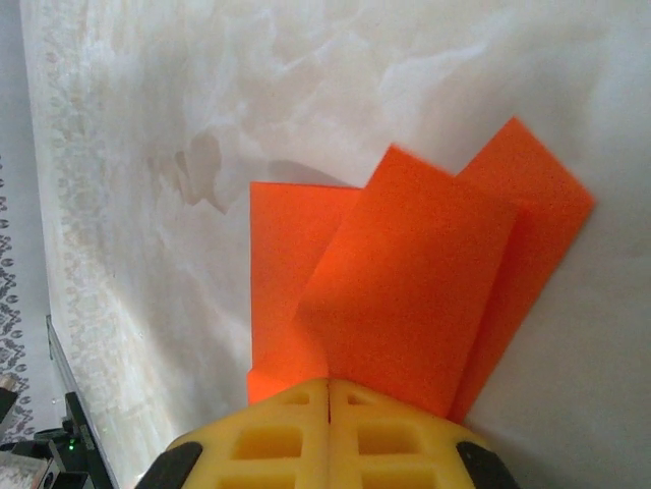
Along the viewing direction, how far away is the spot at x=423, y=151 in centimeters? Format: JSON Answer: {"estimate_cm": 7.3}
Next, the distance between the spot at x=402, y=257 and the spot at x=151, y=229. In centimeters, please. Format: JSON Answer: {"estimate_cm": 16.0}
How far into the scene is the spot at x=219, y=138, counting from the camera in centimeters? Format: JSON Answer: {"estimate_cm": 13.2}
